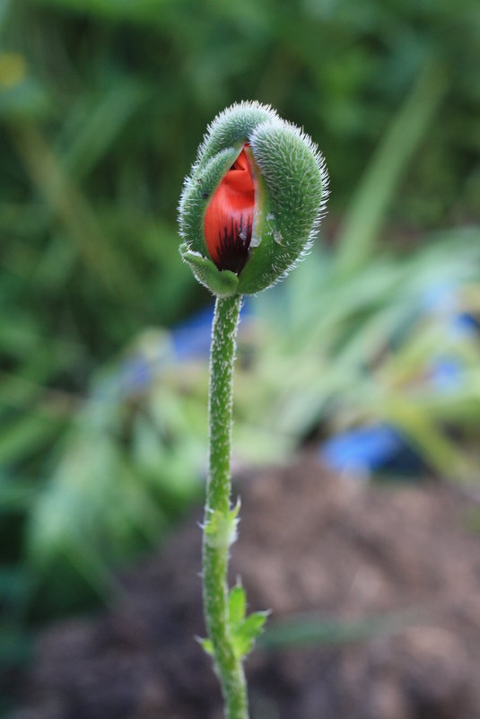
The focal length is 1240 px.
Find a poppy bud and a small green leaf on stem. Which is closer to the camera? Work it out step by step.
Poppy bud: pixel (251, 201), depth ≈ 19.6 cm
Small green leaf on stem: pixel (248, 633), depth ≈ 21.7 cm
Comparison: 19.6 < 21.7
Closer: poppy bud
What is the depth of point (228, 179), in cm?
19.6
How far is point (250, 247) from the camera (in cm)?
19.4
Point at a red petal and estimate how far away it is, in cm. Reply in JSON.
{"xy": [231, 216], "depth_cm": 19.5}
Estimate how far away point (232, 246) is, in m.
0.20
